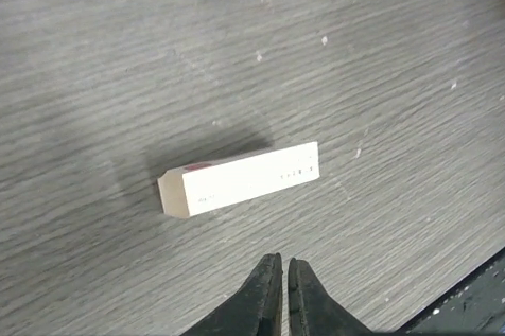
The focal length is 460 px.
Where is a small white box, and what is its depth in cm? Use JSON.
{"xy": [238, 177], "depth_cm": 15.7}
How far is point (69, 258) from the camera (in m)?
0.162
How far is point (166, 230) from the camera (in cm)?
18.0
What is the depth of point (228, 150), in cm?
18.8
